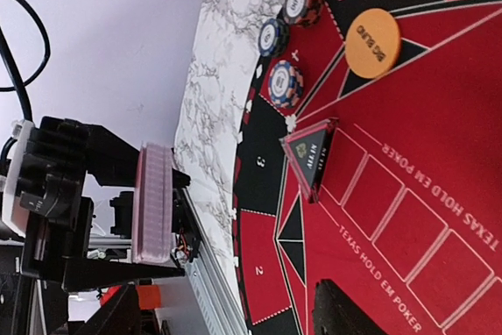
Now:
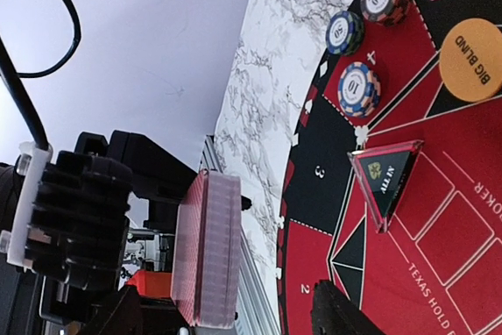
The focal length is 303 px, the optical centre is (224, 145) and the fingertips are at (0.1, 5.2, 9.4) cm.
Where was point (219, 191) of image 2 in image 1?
[154, 155]
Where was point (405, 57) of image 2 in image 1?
[320, 51]
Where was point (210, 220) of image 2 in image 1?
[148, 175]
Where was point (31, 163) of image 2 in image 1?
[21, 130]
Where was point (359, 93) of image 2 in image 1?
[284, 86]
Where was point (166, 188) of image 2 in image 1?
[120, 167]
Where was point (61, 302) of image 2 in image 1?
[38, 260]
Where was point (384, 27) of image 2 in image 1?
[303, 28]
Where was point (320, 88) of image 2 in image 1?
[257, 88]
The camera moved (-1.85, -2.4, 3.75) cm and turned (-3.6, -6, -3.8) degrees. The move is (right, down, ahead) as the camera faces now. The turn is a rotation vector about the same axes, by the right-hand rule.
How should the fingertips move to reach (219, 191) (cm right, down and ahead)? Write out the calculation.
Same point in image 1: (154, 155)
Lens distortion: small
With the camera's turn undone = (154, 155) rotated by (3.6, 6, 3.8) degrees = (187, 132)
Disparity in y = 132 - 191 = -59 px
Pixels from centre = 132 - 145 = -13 px
Depth = (focal length * move down - pixels from centre * move ahead) / disparity = (303 * (-2.4) - (-13) * 3.75) / (-59) = (-727.2 - (-48.75)) / (-59) = -678.45 / (-59) = 11.5 cm
Right of the camera = (x - centre x) * depth / focal length = (219 - 224) * 11.5 / 303 = -0.2 cm
Down from the camera = (y - centre y) * depth / focal length = (191 - 145) * 11.5 / 303 = 1.7 cm
From the fingertips = (right, down, depth) - fingertips = (-0.2, 1.7, 11.5) - (0.1, 5.2, 9.4) = (-0.3, -3.5, 2.1) cm
Between the fingers? no
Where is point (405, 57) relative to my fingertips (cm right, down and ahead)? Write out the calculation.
Same point in image 1: (320, 51)
Lens distortion: too large to triangulate
Depth ~ 18.1 cm
Right of the camera ~ 12.8 cm
Down from the camera ~ -6.2 cm
From the fingertips = (right, down, depth) - fingertips = (12.8, -6.2, 18.1) - (0.1, 5.2, 9.4) = (12.7, -11.4, 8.7) cm
Between the fingers? no
